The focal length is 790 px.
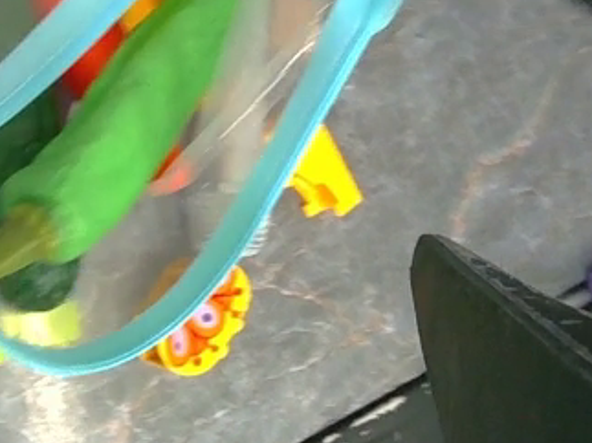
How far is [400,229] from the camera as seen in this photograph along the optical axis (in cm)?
53.4

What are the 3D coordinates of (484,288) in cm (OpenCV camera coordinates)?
(2.7, 0.9, 12.0)

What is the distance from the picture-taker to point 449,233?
0.561m

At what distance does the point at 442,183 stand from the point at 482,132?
5.6 centimetres

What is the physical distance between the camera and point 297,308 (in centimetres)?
48.2

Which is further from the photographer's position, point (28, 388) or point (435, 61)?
point (435, 61)

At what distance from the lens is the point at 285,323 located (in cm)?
47.7

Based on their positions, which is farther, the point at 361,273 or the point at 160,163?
the point at 361,273

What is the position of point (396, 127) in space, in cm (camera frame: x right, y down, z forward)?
(6.5, -6.3, 53.3)

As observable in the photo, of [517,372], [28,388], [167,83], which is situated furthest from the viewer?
[28,388]

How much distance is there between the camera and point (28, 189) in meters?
0.211

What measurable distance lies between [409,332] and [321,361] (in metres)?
0.074

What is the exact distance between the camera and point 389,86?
531mm

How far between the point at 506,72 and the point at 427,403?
0.246 metres

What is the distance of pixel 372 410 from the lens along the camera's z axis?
1.704 feet

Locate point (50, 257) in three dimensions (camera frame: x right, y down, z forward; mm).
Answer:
(-68, 10, 215)

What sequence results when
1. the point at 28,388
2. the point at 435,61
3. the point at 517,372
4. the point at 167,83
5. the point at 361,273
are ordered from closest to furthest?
the point at 517,372, the point at 167,83, the point at 28,388, the point at 361,273, the point at 435,61

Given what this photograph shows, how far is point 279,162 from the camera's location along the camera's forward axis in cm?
22.4

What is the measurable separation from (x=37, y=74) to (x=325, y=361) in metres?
0.353

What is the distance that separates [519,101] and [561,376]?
21.27 inches

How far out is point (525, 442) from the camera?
10.7cm

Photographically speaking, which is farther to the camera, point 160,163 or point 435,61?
point 435,61

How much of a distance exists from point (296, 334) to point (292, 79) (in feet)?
0.918
